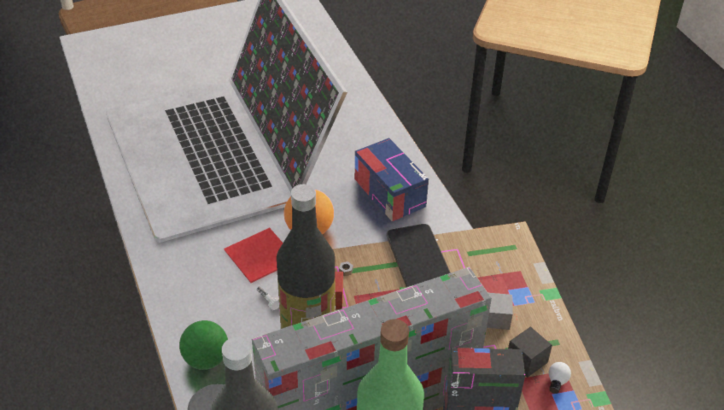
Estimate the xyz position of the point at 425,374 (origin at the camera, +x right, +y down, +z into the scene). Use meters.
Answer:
(0.081, 0.217, 1.239)

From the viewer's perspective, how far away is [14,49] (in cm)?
316.1

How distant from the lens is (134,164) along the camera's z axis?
163.9cm

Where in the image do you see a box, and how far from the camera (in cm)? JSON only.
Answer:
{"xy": [391, 178], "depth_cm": 154.6}

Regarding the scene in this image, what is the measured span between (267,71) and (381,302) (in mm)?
641

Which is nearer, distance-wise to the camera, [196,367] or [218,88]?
[196,367]

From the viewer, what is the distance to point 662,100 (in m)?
3.025

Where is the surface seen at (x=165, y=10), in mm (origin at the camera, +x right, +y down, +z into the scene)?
(-510, -503, 2508)

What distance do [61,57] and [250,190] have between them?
1.781 m

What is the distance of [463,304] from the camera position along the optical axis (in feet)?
3.864

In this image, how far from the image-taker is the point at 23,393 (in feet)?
7.215

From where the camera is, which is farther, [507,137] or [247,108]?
[507,137]

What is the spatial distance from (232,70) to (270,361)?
823mm

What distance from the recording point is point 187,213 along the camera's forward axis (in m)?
1.557

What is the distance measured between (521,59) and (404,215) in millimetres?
1730

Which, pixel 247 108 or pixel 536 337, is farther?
pixel 247 108

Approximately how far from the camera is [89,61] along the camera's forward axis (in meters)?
1.869

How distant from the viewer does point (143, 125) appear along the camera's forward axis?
5.617 feet
